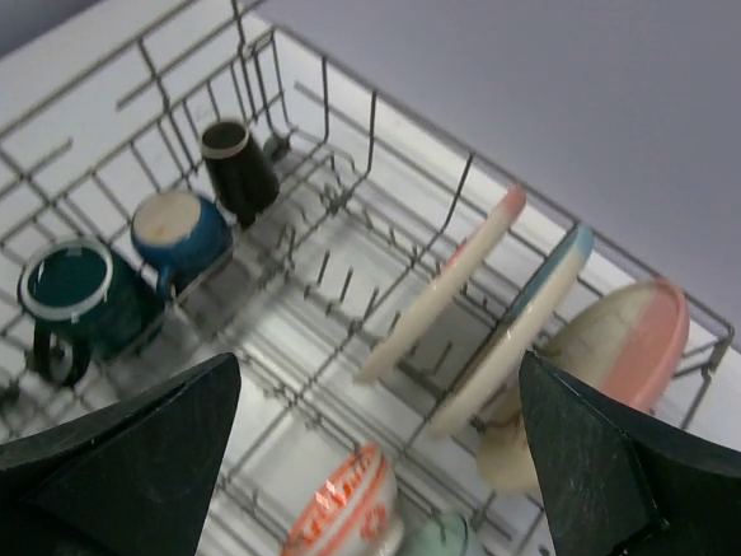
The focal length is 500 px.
1. If I nudge the dark brown mug seen at [239, 168] closer to the teal mug seen at [87, 299], which way does it travel in the photo, left or right?
left
2. From the camera's view, which side of the dark brown mug seen at [239, 168] should you push, right or left, to slide it toward the teal mug seen at [87, 299]?
right
3. Sliding a ruler held flat across the picture from its top edge downward, which of the dark brown mug seen at [239, 168] or the teal mug seen at [87, 299] does the ruler reach first?
the dark brown mug
